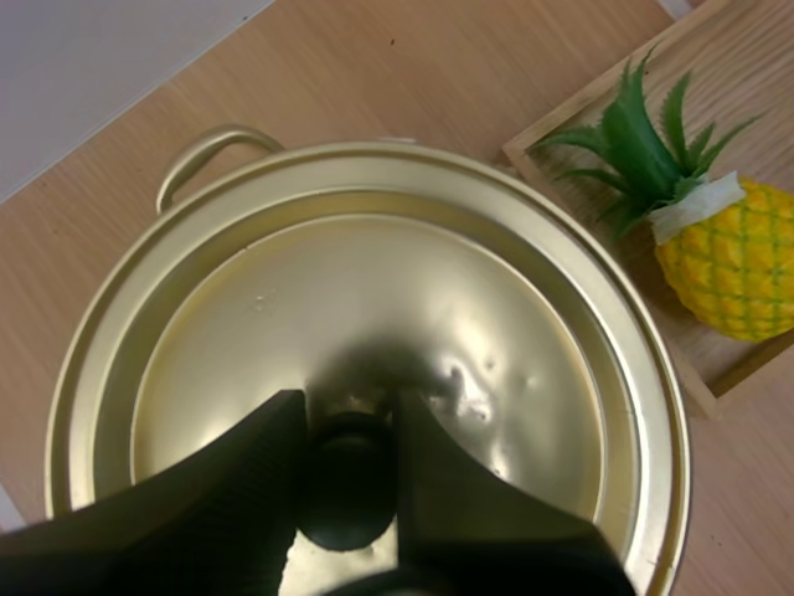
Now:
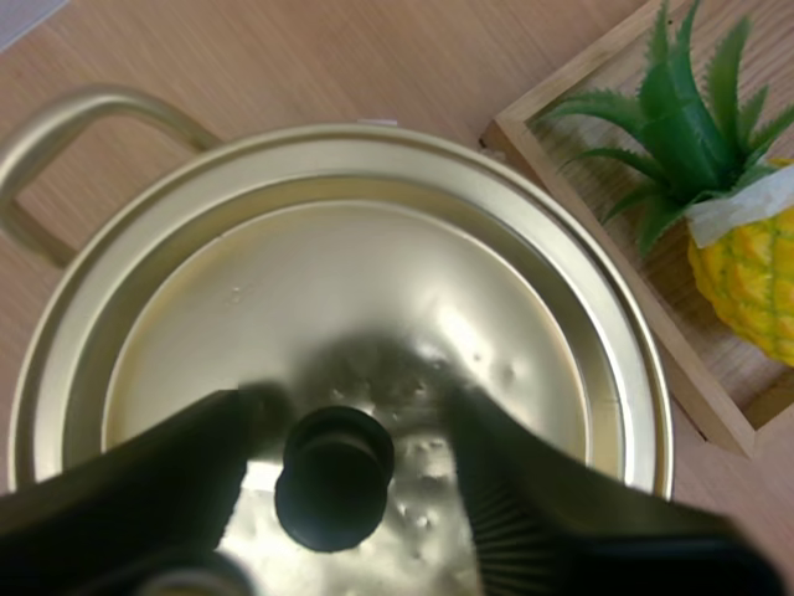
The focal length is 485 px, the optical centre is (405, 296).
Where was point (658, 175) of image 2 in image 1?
[625, 189]
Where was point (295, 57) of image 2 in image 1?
[350, 102]
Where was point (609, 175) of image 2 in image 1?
[596, 192]
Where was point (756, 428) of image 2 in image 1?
[717, 396]
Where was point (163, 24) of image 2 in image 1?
[252, 79]
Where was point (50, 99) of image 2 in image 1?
[168, 135]
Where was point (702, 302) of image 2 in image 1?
[675, 295]
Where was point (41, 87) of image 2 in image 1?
[163, 127]
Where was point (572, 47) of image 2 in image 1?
[567, 92]
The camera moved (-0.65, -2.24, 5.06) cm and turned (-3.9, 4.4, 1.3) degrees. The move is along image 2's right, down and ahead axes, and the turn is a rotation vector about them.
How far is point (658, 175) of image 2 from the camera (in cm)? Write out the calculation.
Match in image 1: (625, 189)
Lens distortion: small
Without the rotation = (625, 189) rotated by (3.9, -4.4, -1.3) degrees = (582, 153)
Parallax in x = 582 - 658 = -76 px
Pixels from centre = 582 - 405 = 177 px
Depth = (focal length * move right - pixels from centre * move ahead) / parallax = (485 * (-0.65) - 177 * 5.06) / (-76) = (-315.25 - 895.62) / (-76) = -1210.87 / (-76) = 15.9 cm
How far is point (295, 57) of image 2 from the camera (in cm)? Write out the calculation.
Match in image 1: (350, 102)
Lens distortion: small
Without the rotation = (350, 102) rotated by (3.9, -4.4, -1.3) degrees = (305, 62)
Parallax in x = 305 - 295 = 10 px
Pixels from centre = 305 - 405 = -100 px
Depth = (focal length * move right - pixels from centre * move ahead) / parallax = (485 * (-0.65) - (-100) * 5.06) / 10 = (-315.25 - (-506)) / 10 = 190.75 / 10 = 19.1 cm
